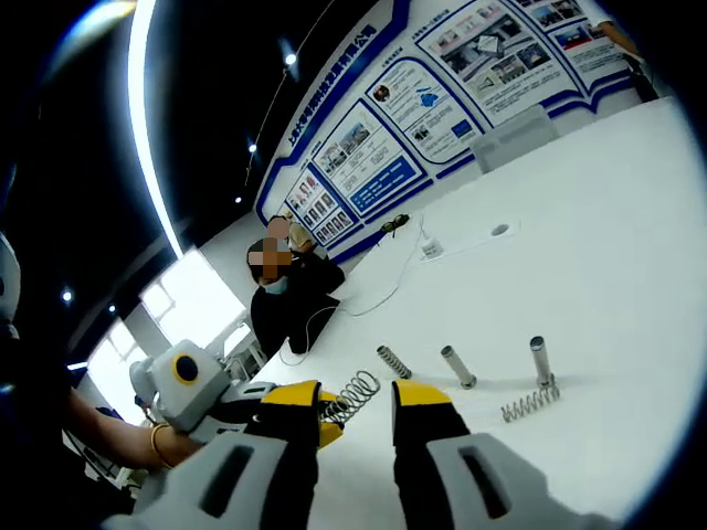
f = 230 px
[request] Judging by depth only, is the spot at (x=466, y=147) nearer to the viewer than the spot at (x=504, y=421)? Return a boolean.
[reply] false
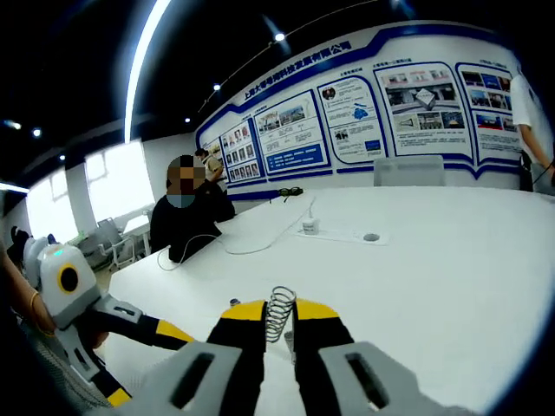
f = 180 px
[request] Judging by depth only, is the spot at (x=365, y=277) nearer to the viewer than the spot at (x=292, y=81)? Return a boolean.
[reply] true
